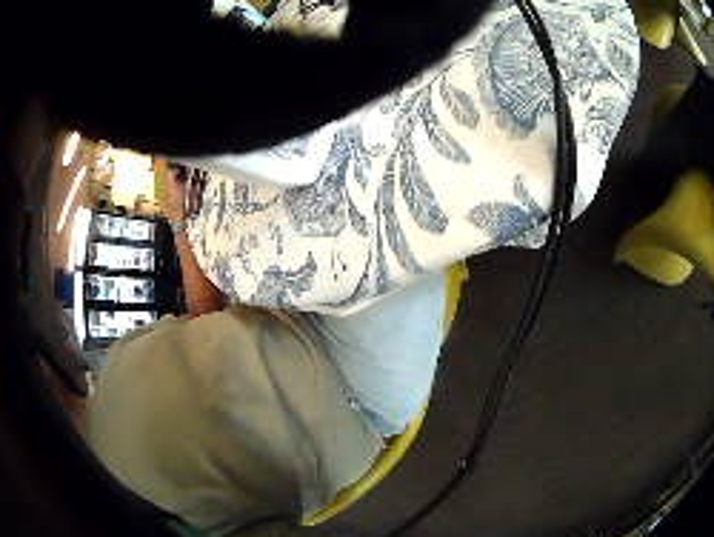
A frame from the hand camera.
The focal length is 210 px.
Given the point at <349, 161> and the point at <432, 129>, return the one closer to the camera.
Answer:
the point at <432, 129>
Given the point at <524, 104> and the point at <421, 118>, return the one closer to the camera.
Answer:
the point at <524, 104>
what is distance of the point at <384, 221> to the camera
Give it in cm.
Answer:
about 12.3 cm
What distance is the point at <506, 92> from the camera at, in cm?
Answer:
about 7.2 cm
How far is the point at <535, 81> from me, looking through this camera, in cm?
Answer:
about 6.0 cm
